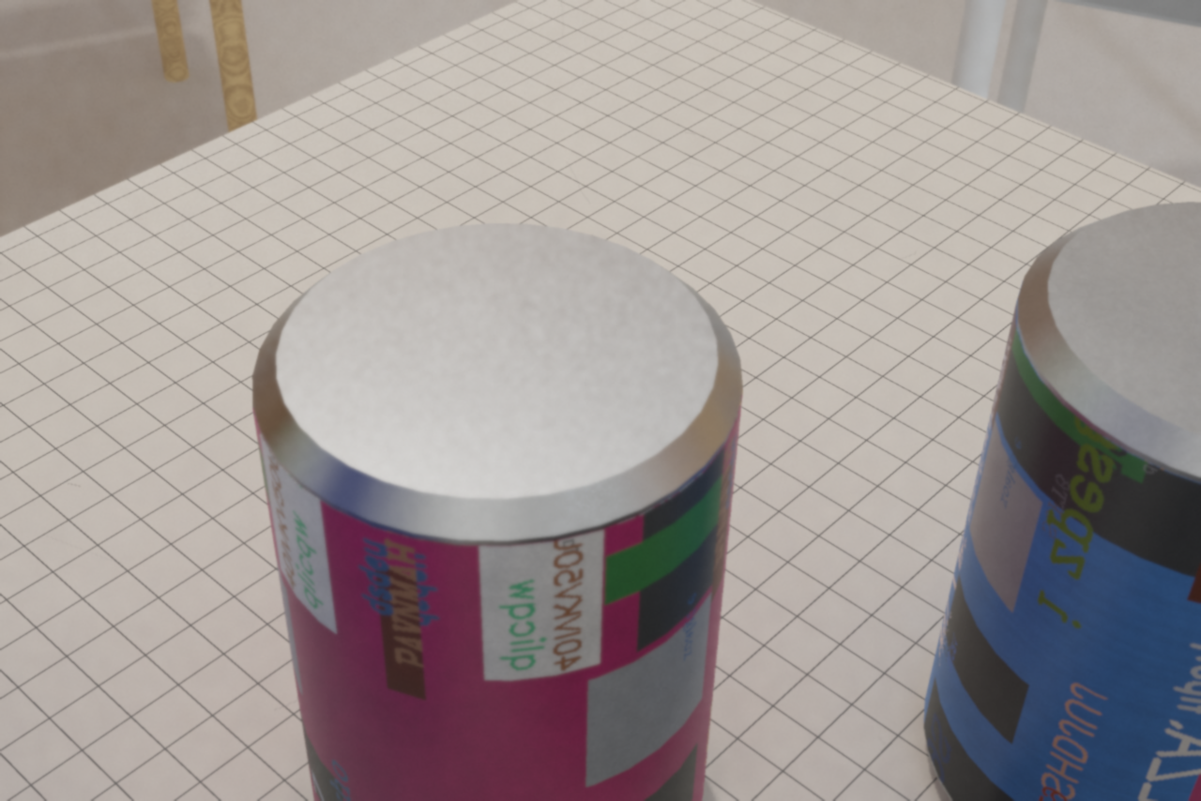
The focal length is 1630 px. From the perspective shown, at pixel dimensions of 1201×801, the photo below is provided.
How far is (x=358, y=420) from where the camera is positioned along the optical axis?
0.757 ft

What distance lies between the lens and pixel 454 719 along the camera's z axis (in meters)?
0.244

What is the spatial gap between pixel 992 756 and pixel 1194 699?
4.6 cm

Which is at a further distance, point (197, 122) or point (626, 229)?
point (197, 122)

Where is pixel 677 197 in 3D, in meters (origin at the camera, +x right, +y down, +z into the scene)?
(0.023, -0.059, 0.476)

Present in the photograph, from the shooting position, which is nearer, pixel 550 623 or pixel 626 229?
pixel 550 623

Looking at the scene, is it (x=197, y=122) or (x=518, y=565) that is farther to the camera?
(x=197, y=122)

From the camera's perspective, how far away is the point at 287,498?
0.766ft

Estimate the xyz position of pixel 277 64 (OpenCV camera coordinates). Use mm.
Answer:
(-380, -395, 1910)

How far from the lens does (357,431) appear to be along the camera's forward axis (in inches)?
9.01

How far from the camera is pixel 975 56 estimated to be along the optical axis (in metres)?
1.172

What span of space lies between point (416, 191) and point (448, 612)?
0.871 feet

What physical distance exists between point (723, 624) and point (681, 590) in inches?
4.28

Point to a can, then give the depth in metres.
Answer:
(501, 517), 0.219 metres

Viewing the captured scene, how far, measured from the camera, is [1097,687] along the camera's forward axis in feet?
0.866

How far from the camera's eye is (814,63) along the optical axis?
1.770ft

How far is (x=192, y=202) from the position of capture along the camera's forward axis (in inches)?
18.48

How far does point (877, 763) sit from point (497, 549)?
0.439 feet
